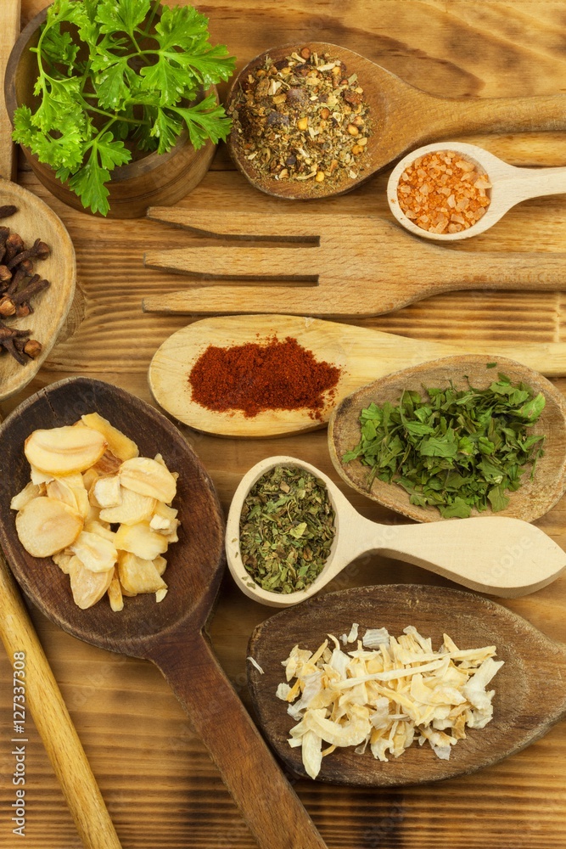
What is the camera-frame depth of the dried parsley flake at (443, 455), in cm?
52.8
